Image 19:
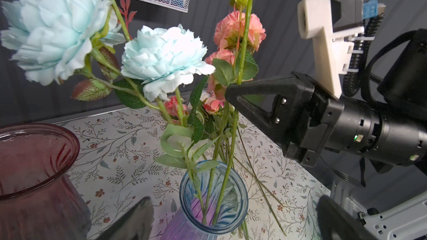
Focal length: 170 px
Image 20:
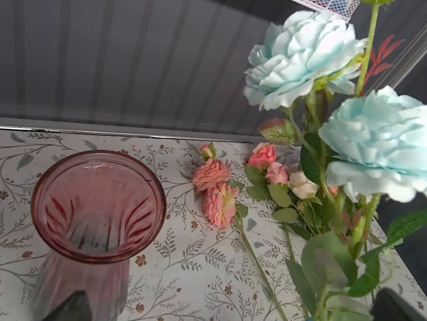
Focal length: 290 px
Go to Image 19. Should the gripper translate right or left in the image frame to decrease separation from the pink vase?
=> left
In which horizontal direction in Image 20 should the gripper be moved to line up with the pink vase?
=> left
